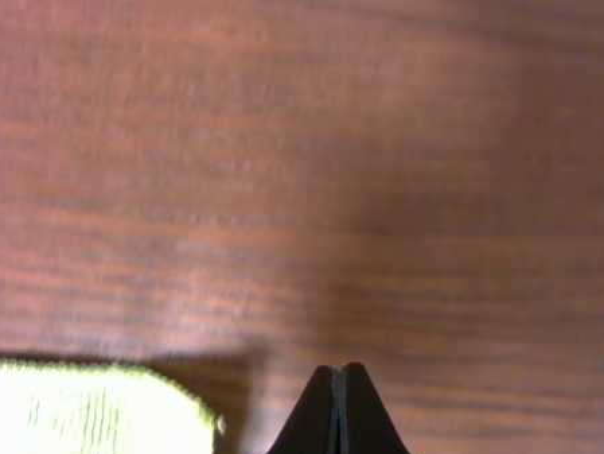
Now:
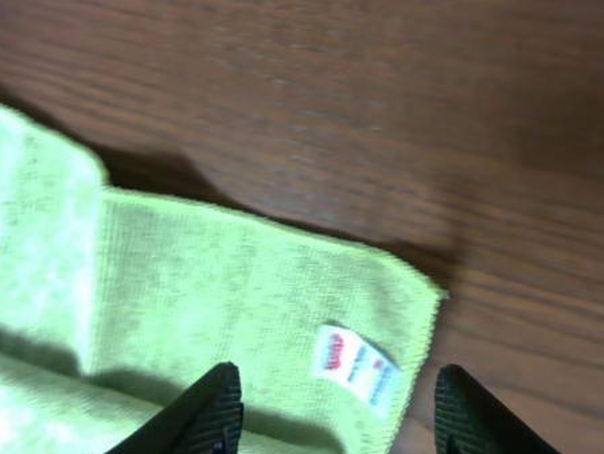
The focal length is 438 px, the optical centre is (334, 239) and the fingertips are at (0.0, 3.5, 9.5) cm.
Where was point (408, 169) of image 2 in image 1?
[169, 257]
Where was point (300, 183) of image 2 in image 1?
[22, 297]
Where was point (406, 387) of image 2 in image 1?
out of view
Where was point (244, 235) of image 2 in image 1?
out of view
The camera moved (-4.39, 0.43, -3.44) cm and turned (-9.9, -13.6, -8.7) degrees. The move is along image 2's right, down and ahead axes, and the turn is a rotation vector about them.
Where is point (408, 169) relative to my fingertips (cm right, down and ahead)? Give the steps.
Same point in image 1: (169, 257)
Lens distortion: small
Without the rotation = (169, 257) rotated by (9.9, 13.6, 8.7) degrees = (283, 166)
Shift in x = 283 - 408 = -125 px
Pixels from centre = 283 - 334 = -51 px
Depth = (focal length × move right - pixels from centre × move ahead) / shift = (438 × (-4.39) - (-51) × (-3.44)) / (-125) = (-1922.82 - 175.44) / (-125) = -2098.26 / (-125) = 16.8 cm
Right of the camera = (x - centre x) × depth / focal length = (408 - 334) × 16.8 / 438 = 2.8 cm
Down from the camera = (y - centre y) × depth / focal length = (169 - 239) × 16.8 / 438 = -2.7 cm
From the fingertips = (right, down, depth) - fingertips = (2.8, -2.7, 16.8) - (0.0, 3.5, 9.5) = (2.8, -6.2, 7.3) cm
Would the fingertips close on that exact spot? no
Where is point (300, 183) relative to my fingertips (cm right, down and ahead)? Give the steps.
Same point in image 1: (22, 297)
Lens distortion: small
Without the rotation = (22, 297) rotated by (9.9, 13.6, 8.7) degrees = (159, 184)
Shift in x = 159 - 300 = -141 px
Pixels from centre = 159 - 334 = -175 px
Depth = (focal length × move right - pixels from centre × move ahead) / shift = (438 × (-4.39) - (-175) × (-3.44)) / (-141) = (-1922.82 - 602) / (-141) = -2524.82 / (-141) = 17.9 cm
Right of the camera = (x - centre x) × depth / focal length = (300 - 334) × 17.9 / 438 = -1.4 cm
Down from the camera = (y - centre y) × depth / focal length = (183 - 239) × 17.9 / 438 = -2.3 cm
From the fingertips = (right, down, depth) - fingertips = (-1.4, -2.3, 17.9) - (0.0, 3.5, 9.5) = (-1.4, -5.8, 8.4) cm
Would the fingertips close on that exact spot? no
